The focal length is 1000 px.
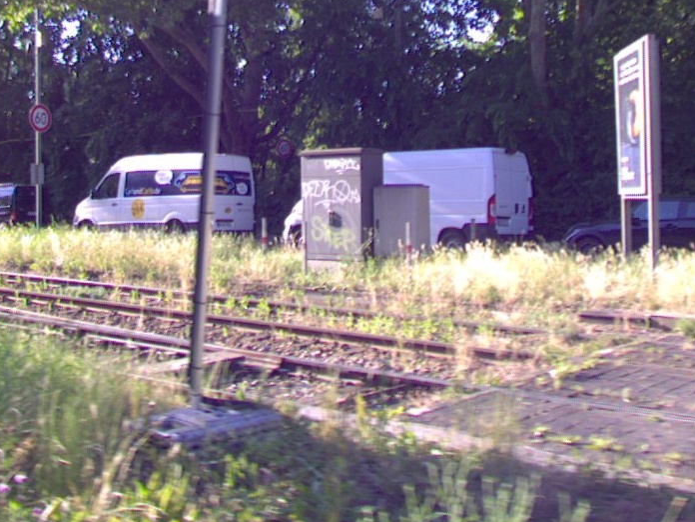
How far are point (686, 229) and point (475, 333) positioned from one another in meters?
9.21

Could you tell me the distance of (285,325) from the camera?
12239mm

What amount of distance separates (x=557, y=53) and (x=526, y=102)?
154 centimetres

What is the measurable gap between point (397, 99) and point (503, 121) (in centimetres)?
387

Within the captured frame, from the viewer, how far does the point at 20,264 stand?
18554mm

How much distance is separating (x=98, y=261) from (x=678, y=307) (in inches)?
398

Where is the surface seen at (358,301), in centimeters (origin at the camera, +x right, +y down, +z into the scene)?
(15, 51, 1338)

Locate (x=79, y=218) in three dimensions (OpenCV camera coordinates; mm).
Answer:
(-4325, -662, 15848)

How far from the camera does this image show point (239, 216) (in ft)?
87.1

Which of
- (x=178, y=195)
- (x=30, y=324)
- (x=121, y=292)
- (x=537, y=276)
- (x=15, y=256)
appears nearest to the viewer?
(x=30, y=324)

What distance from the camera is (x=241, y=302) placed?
44.7ft

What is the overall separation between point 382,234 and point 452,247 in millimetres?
1120

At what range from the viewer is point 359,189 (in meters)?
15.5

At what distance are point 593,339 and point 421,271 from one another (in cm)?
356

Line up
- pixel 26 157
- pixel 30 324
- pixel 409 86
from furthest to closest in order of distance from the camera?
pixel 26 157
pixel 409 86
pixel 30 324

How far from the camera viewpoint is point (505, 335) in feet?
36.7

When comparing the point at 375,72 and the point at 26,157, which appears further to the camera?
the point at 26,157

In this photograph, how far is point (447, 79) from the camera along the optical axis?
29499 millimetres

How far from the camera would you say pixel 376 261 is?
15.5 metres

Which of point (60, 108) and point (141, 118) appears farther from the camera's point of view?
point (60, 108)

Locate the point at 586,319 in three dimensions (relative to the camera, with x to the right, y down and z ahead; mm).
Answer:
(2646, 614, 11370)

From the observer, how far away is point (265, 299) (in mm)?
14444

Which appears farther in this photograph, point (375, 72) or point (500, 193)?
point (375, 72)
